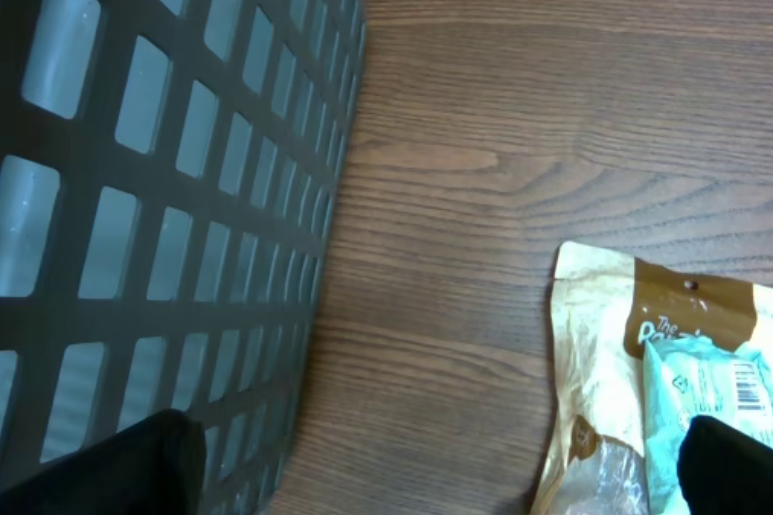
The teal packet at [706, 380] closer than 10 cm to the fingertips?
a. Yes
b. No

b.

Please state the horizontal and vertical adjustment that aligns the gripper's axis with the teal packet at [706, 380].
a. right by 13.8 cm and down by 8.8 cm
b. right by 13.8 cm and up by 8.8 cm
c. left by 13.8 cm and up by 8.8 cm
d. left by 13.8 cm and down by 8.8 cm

a.

